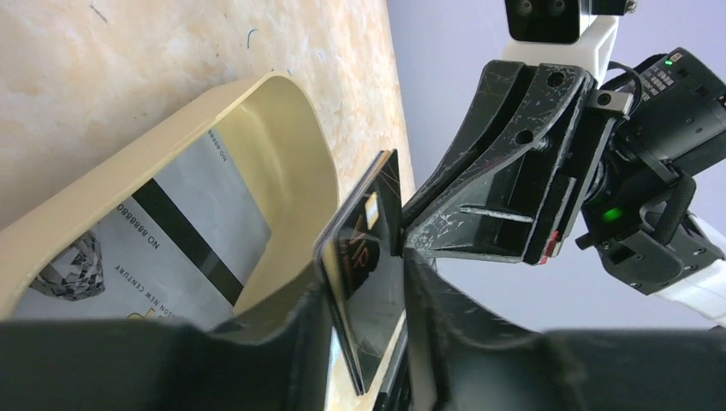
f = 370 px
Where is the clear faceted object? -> It is in the cream container, on the pale card.
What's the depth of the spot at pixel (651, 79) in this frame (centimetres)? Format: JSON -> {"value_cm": 22.0}
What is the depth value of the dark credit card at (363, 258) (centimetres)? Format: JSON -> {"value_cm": 12.5}
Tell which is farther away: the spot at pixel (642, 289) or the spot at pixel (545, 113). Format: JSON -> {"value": "spot at pixel (642, 289)"}
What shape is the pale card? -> Flat and rectangular.
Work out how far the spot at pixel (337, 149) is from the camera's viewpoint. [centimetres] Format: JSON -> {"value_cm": 35.6}
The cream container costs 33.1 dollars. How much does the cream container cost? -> It costs 33.1 dollars.
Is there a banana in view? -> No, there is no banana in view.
